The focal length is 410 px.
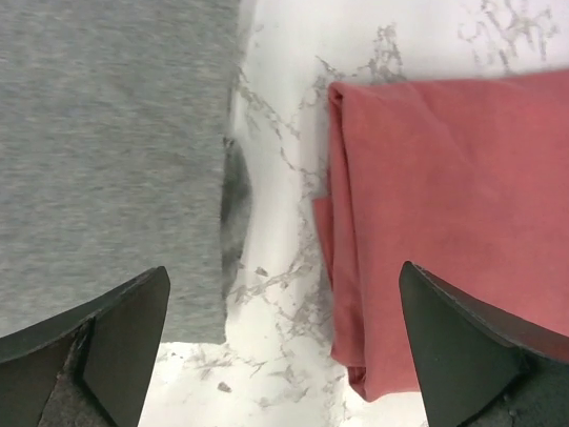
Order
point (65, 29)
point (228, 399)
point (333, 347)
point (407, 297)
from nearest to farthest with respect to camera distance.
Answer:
point (407, 297)
point (65, 29)
point (333, 347)
point (228, 399)

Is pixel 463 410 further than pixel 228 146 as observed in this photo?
No

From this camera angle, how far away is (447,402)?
0.11 m

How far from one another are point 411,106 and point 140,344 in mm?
205

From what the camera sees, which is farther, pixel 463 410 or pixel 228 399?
pixel 228 399

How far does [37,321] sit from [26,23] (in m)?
0.16

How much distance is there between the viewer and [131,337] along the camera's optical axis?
11.4 centimetres

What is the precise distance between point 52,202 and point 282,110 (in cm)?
15.3

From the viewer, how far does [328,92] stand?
25.8 centimetres

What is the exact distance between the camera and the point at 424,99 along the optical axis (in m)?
0.26

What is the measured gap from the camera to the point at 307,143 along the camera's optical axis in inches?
11.16

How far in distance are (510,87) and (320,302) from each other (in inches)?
7.48

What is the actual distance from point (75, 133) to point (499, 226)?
0.26 meters

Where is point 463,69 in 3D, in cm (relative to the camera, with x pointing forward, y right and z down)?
(28.4, 12.3, -9.9)

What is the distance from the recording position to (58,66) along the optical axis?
0.23 meters

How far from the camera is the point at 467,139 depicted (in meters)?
0.26

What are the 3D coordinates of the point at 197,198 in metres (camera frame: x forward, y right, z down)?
(0.249, -0.052, -0.009)

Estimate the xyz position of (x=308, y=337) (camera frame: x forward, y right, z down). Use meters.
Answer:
(0.295, 0.017, 0.089)

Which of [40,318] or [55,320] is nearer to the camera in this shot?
[55,320]

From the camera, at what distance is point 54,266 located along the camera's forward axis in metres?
0.23

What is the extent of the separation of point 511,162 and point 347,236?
0.12m

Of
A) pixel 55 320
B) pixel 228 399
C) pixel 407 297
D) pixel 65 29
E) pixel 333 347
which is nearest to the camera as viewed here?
pixel 55 320

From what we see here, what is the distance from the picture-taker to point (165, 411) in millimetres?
295
